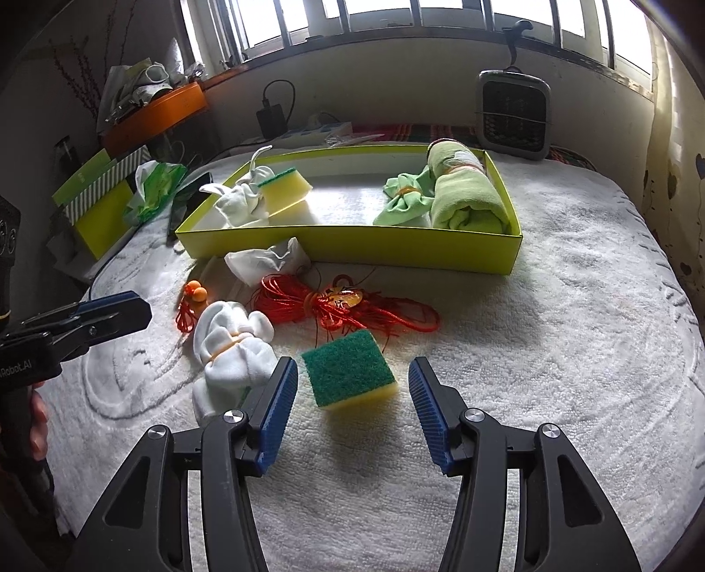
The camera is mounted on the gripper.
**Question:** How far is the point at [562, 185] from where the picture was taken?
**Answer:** The point at [562, 185] sits about 220 millimeters away.

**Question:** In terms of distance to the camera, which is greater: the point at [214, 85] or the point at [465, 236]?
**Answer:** It's the point at [214, 85].

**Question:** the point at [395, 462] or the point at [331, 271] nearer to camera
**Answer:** Closer: the point at [395, 462]

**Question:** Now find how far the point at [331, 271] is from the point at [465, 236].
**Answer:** I'd say 93 millimeters.

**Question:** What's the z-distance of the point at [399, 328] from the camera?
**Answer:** Looks like 151 millimeters.

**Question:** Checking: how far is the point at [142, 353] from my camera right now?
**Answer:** It's roughly 170 millimeters from the lens.

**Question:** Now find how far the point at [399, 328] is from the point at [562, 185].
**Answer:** Roughly 266 millimeters in a straight line.

